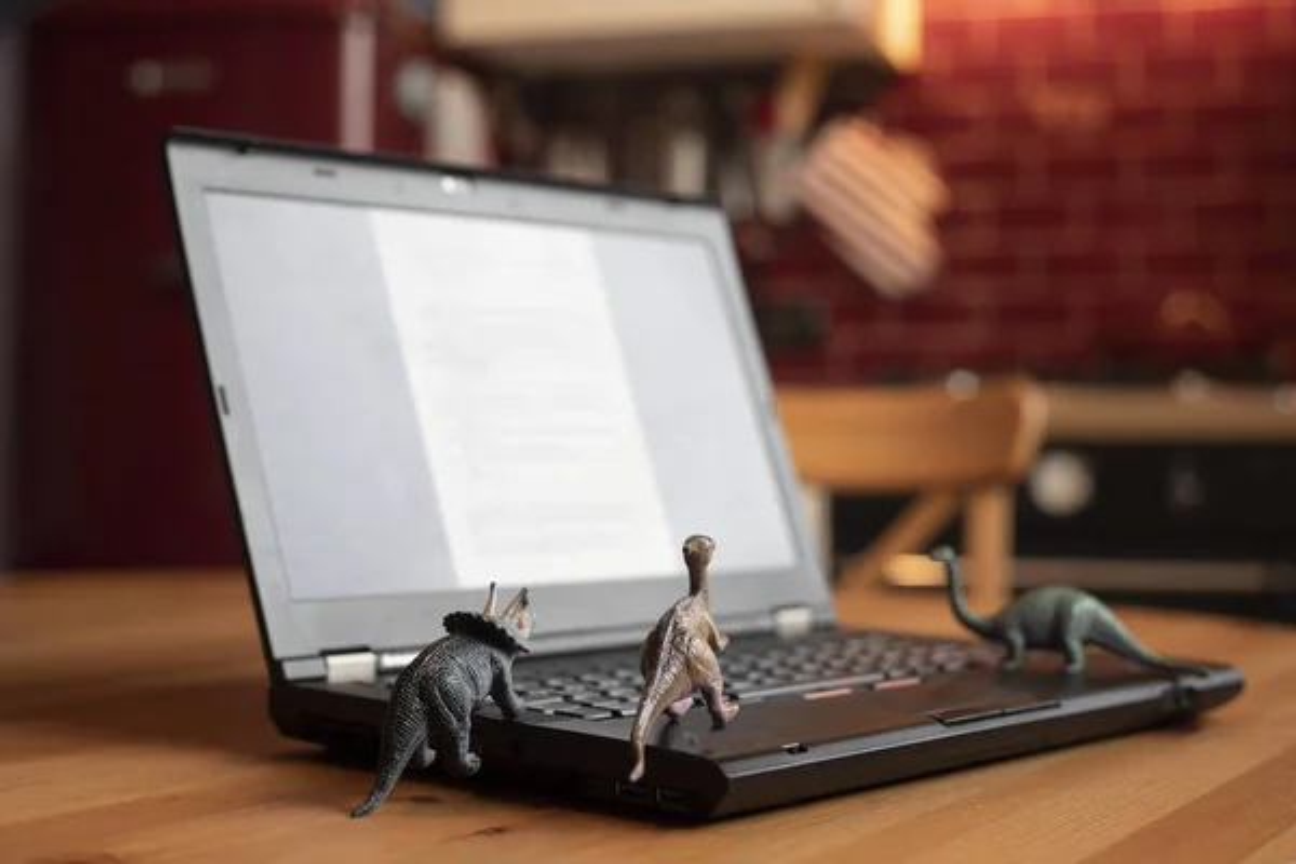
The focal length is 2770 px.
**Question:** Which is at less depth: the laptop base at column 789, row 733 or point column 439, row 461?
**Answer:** The laptop base at column 789, row 733

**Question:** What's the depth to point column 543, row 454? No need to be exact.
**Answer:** 132 centimeters

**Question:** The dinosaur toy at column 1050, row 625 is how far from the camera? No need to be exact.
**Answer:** 122 centimeters

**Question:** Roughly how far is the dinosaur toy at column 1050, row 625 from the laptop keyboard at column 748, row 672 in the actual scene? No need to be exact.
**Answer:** 14 centimeters

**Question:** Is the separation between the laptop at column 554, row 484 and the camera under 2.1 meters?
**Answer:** Yes

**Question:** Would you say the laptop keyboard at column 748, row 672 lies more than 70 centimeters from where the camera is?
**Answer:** Yes

